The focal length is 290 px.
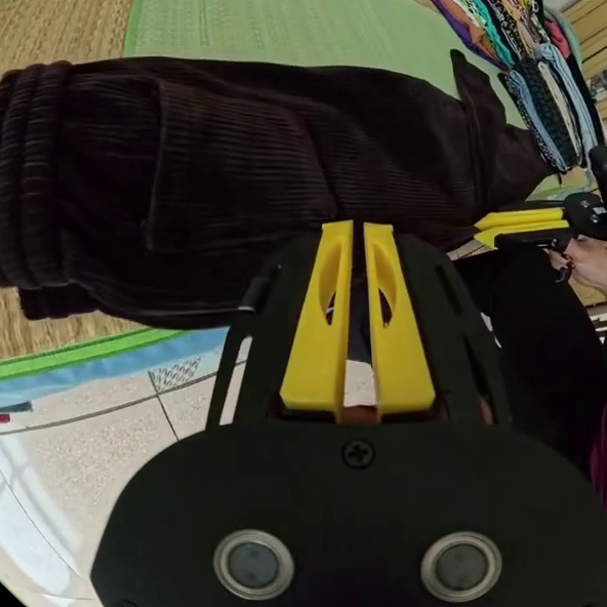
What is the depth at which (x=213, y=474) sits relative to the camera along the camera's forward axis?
55 mm

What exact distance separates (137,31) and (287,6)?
10.43 inches

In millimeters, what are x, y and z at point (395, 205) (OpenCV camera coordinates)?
(105, -111, 306)

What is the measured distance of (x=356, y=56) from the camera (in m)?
0.36

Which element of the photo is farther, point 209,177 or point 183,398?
point 183,398

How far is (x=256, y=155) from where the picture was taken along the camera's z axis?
214 millimetres

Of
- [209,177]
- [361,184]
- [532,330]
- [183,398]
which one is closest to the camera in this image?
[209,177]

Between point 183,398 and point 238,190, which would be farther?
point 183,398

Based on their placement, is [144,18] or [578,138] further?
[578,138]

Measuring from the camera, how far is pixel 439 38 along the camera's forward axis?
1.685 ft

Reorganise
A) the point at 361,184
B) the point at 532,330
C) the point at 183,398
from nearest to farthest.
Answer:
the point at 361,184 < the point at 532,330 < the point at 183,398

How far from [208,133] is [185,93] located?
4.4 cm

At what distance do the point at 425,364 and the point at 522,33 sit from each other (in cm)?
119.7

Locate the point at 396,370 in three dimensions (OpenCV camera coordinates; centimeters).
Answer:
(2.3, 1.8, 7.2)

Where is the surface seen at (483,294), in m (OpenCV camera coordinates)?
(0.367, -0.004, 0.521)

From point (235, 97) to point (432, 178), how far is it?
0.28 metres

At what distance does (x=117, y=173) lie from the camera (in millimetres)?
163

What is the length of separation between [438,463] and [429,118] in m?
0.43

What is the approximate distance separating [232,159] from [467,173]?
38.0cm

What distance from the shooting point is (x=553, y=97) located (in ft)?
1.70

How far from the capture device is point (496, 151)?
1.495 ft

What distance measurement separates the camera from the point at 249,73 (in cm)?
23.5

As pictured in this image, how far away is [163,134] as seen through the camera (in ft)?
0.55
